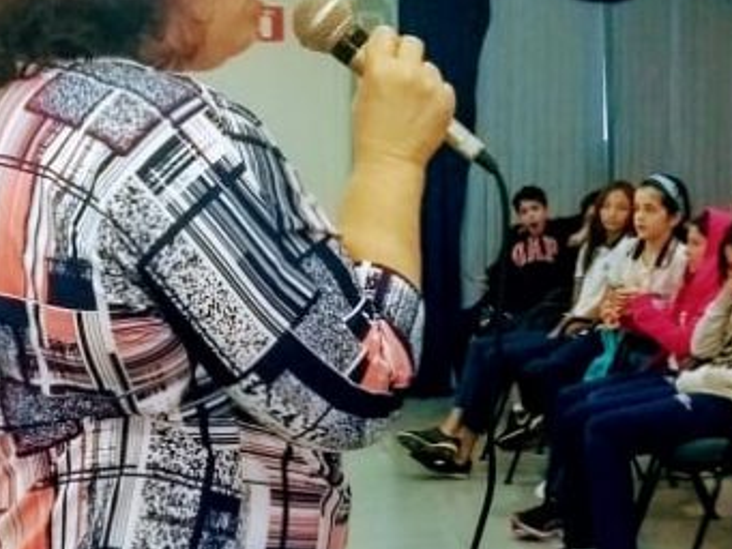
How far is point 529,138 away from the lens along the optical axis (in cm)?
855

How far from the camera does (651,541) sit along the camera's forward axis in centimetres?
507

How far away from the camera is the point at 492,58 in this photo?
8499mm

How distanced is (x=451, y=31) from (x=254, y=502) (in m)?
7.56

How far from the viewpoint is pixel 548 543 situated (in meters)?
5.11

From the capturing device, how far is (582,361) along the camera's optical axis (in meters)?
5.98

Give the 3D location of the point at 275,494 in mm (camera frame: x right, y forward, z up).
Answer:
(-52, 963, -128)

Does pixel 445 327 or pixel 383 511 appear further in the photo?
pixel 445 327

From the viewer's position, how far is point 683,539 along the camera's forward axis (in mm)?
5082

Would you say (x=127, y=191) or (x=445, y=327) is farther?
(x=445, y=327)

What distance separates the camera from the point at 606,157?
339 inches

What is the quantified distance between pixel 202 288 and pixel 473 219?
7.63 m

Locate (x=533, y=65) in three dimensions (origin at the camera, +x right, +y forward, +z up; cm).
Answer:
(89, 855, 110)

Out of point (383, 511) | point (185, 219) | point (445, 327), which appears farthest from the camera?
point (445, 327)

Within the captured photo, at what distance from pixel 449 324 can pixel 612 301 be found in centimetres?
247

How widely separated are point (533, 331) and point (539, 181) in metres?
1.69

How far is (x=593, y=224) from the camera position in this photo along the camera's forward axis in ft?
22.9

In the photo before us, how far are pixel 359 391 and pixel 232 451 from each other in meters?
0.08

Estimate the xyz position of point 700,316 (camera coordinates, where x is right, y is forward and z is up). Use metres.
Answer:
(1.06, 5.09, -0.13)

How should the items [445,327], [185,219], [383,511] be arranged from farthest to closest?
[445,327] → [383,511] → [185,219]

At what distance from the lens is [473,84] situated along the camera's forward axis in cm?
838

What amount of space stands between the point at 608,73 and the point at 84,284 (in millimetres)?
7912

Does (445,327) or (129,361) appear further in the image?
(445,327)
